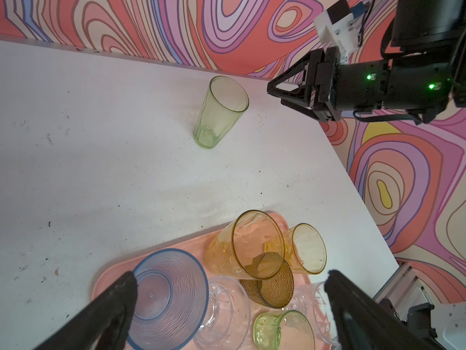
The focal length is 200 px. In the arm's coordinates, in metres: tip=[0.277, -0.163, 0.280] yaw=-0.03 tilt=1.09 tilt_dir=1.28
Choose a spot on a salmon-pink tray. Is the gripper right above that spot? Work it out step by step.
Salmon-pink tray: pixel (107, 276)
Spot straight below the gripper: (150, 299)
Gap right in the image ≈ -0.064 m
Gap up in the image ≈ 0.026 m
Image right, in the arm's axes = (cos(yaw), sin(yaw)) = (cos(-0.03), sin(-0.03)) = (1.000, -0.030)
Image up, in the arm's axes = (-sin(yaw), cos(yaw)) = (0.030, 1.000)
Move = gap right × image right + gap up × image up = -0.064 × (1.000, -0.030) + 0.026 × (0.030, 1.000) = (-0.063, 0.028) m
Goal = tip + move = (0.277, -0.163) + (-0.063, 0.028) = (0.214, -0.135) m
Length of the move = √((-0.063)² + 0.028²) = 0.069 m
Lined up (within 0.02 m)? 0.069 ≥ 0.02, so no
